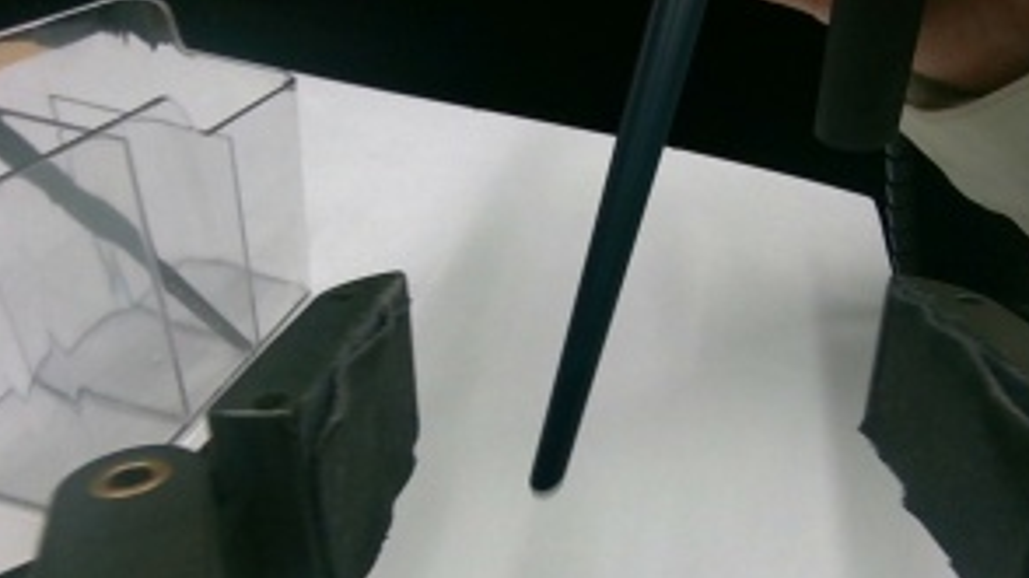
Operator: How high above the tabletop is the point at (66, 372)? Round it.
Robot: Its height is 2 inches.
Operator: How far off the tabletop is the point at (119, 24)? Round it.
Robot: Its height is 4 inches.
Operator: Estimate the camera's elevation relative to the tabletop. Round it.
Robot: The camera is at 7 inches.
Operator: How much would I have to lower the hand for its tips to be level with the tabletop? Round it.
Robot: The drop is 5 inches.
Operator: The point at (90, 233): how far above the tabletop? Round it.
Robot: It's 3 inches up.
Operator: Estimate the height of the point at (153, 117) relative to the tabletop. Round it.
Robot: Its height is 4 inches.
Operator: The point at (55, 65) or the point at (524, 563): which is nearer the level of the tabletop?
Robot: The point at (524, 563) is lower.
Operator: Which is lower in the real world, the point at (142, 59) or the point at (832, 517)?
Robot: It's the point at (832, 517).
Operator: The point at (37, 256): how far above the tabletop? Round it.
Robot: Its height is 3 inches.
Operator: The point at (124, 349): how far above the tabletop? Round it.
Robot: Its height is 2 inches.
